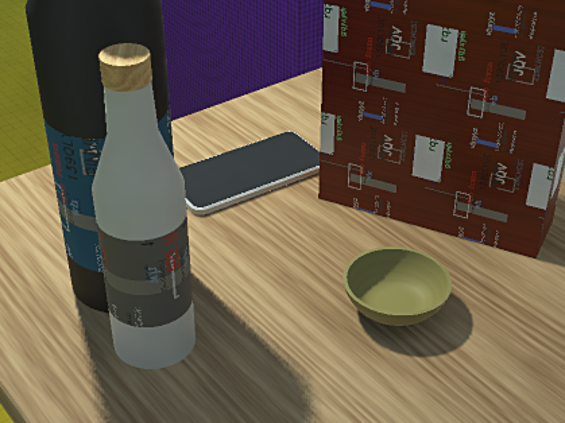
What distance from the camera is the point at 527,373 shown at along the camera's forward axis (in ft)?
2.207

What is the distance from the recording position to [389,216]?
2.705 feet

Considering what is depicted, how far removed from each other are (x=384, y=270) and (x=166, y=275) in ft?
0.644

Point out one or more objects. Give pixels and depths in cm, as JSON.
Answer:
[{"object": "bowl", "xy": [397, 284], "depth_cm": 74.6}, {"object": "bottle", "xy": [142, 220], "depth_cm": 60.0}, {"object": "phone", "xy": [248, 171], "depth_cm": 87.2}]

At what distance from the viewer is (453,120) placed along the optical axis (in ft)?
2.448

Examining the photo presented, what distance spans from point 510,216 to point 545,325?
0.099 meters

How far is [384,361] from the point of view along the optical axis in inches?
26.87

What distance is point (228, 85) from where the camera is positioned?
2.057 m

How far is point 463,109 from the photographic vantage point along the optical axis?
73.7cm

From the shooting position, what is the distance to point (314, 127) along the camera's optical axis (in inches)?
37.54

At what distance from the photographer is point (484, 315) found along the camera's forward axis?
723 mm

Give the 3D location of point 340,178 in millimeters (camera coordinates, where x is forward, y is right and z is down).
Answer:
(827, 51, -29)

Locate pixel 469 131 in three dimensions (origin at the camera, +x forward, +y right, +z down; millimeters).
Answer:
(745, 147, -63)

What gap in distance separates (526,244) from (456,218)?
61mm
